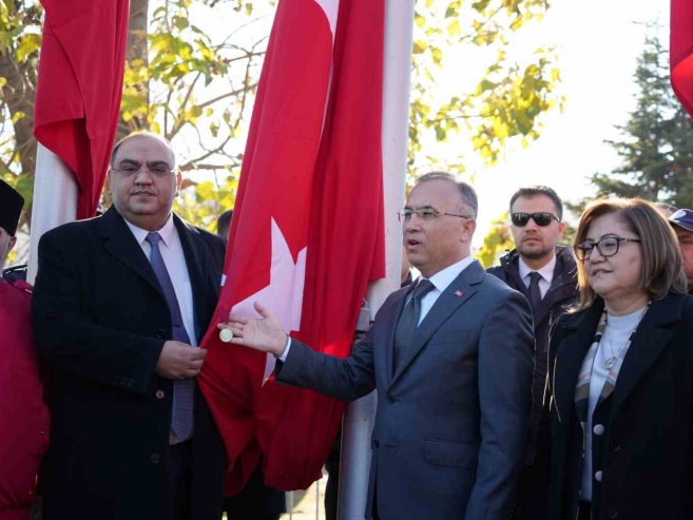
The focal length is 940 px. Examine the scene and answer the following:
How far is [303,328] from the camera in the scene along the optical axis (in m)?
4.41

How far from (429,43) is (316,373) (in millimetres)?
6739

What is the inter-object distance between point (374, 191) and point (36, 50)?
17.8 ft

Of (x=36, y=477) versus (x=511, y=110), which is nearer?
(x=36, y=477)

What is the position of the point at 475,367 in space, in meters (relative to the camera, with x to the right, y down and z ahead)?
(0.52, 0.44, 3.83)

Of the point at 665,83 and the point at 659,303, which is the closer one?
the point at 659,303

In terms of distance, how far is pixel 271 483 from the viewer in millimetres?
4290

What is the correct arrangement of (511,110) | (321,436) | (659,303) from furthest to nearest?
(511,110)
(321,436)
(659,303)

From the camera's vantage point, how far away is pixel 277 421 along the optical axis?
4.26 meters

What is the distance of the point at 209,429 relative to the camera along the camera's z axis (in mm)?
4201

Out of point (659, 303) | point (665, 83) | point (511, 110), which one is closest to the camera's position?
point (659, 303)

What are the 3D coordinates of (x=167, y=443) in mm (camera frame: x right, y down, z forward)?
(-780, 799, 4104)

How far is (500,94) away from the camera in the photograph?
10097 millimetres

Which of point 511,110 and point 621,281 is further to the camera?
point 511,110

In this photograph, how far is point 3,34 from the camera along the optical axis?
788 cm

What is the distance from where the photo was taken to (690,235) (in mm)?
4901

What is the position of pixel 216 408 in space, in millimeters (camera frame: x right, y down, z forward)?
(-577, 661, 4193)

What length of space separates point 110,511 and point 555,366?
197 cm

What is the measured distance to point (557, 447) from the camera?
3711 millimetres

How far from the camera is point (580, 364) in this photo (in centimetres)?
373

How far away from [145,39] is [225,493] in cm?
629

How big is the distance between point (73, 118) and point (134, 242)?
82 cm

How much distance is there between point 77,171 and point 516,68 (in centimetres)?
636
